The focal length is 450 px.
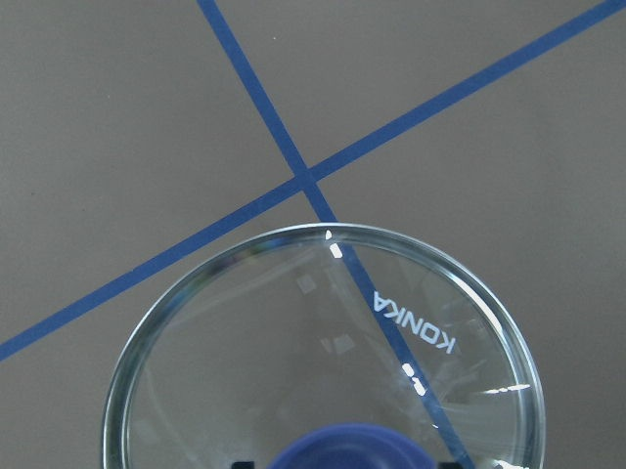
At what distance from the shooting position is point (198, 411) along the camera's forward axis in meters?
0.27

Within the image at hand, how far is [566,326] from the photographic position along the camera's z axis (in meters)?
0.30

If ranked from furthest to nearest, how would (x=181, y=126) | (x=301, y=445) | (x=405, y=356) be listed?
1. (x=181, y=126)
2. (x=405, y=356)
3. (x=301, y=445)

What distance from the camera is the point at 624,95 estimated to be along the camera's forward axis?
29.0cm

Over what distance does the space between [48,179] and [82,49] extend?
8.8cm

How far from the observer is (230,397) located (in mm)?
278

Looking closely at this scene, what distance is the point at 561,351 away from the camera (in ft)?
0.99

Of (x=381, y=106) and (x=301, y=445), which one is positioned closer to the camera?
(x=301, y=445)

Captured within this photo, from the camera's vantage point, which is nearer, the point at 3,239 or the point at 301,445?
the point at 301,445

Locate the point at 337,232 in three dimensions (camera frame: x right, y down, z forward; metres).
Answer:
(0.012, -0.002, 0.219)

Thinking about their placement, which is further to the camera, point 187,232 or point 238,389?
point 187,232

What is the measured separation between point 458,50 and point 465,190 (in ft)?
0.29

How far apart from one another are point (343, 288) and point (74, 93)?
21.8 centimetres

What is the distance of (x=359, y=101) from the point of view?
0.966 feet

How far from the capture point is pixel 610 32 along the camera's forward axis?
0.29 meters

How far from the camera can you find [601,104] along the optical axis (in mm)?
291

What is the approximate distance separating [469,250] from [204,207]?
0.18 meters

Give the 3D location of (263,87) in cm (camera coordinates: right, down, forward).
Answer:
(-3.2, -9.7, 29.5)

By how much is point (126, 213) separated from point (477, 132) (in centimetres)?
23.7

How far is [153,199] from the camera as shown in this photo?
0.990ft

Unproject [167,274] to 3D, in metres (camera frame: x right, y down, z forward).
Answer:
(-0.097, 0.025, 0.304)

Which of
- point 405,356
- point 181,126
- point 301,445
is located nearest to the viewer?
point 301,445

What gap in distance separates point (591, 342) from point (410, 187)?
160 mm
